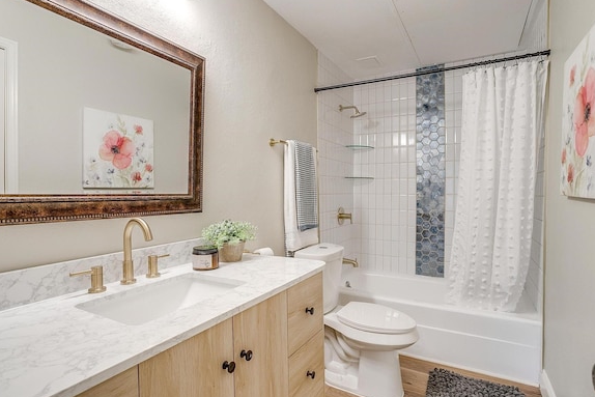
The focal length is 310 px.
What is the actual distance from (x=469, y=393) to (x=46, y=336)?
207cm

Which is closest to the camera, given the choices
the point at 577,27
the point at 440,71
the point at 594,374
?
the point at 594,374

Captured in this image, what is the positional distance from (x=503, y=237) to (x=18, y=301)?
2.39 metres

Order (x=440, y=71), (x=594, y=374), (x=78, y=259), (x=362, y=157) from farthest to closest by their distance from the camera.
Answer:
(x=362, y=157) > (x=440, y=71) > (x=78, y=259) > (x=594, y=374)

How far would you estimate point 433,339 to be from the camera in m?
2.18

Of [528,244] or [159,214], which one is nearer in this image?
[159,214]

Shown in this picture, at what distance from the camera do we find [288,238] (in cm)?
206

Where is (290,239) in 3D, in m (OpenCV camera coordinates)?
(-0.05, 0.27, 2.05)

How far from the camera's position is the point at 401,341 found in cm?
173

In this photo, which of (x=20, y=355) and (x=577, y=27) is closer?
(x=20, y=355)

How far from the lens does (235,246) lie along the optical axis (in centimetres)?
143

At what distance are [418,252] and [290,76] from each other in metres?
2.04

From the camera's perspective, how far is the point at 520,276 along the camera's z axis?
2013mm

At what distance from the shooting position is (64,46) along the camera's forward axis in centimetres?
99

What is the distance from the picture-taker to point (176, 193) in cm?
138

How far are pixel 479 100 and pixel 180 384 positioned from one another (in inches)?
90.7

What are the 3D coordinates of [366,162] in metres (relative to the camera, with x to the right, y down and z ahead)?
(0.72, -0.38, 3.29)

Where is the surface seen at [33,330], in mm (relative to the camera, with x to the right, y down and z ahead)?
(-634, 316, 748)

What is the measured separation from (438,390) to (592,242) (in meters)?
1.26

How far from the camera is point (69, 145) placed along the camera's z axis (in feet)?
3.33

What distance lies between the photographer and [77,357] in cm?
62

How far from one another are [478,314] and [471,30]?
6.56 feet
